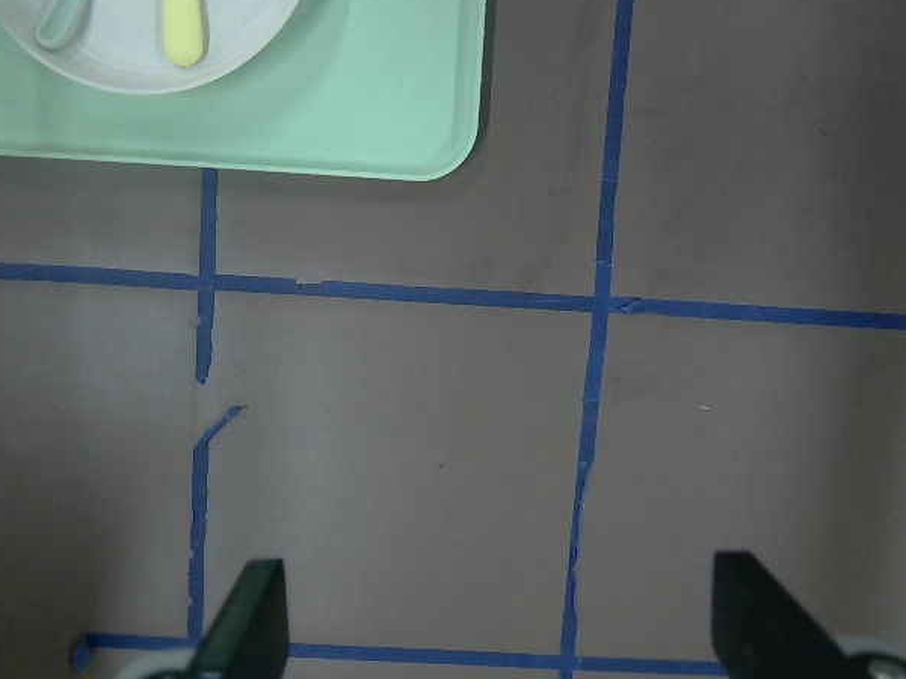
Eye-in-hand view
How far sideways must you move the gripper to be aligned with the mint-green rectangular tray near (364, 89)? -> It's 6.0 cm left.
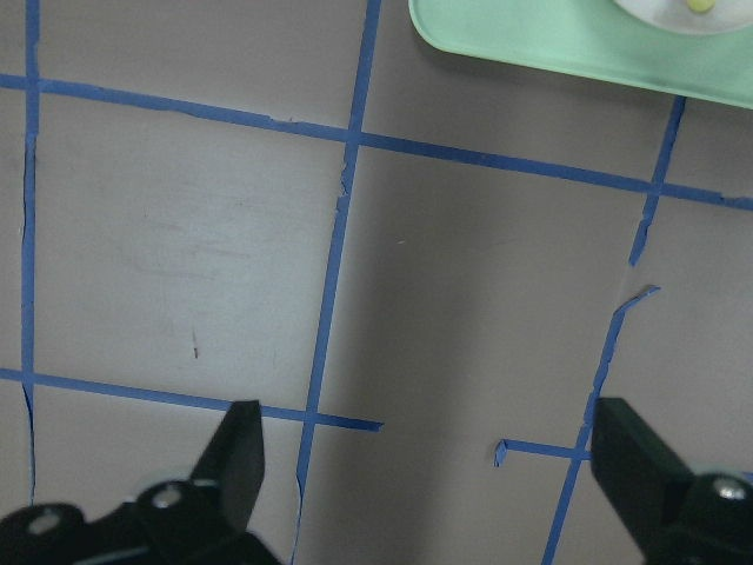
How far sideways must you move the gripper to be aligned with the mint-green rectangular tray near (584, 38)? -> It's 12.4 cm right.
